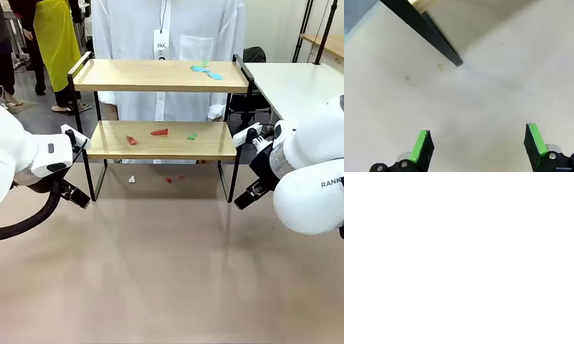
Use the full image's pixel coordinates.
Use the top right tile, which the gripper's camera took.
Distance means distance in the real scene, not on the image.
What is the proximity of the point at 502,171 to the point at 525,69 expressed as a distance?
0.505 feet

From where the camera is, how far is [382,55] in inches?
11.34

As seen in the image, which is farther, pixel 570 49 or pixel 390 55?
pixel 390 55

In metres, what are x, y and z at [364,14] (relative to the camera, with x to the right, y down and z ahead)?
(-0.986, -0.729, 1.489)

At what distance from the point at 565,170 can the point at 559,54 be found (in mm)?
195

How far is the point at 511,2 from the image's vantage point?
0.245 meters

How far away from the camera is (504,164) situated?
226 millimetres

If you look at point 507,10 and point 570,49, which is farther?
point 507,10

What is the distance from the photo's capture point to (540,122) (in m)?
0.221

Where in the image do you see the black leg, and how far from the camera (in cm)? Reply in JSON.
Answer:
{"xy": [408, 16], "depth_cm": 10.4}

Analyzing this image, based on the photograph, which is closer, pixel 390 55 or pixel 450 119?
pixel 450 119

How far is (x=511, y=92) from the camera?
234 millimetres

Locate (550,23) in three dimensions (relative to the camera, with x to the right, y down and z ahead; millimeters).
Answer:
(142, -96, 228)

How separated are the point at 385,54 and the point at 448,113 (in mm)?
155

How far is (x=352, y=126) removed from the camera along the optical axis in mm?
291

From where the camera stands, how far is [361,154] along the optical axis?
283 millimetres

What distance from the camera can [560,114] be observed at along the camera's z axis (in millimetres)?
215

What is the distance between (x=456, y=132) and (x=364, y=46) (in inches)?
9.58
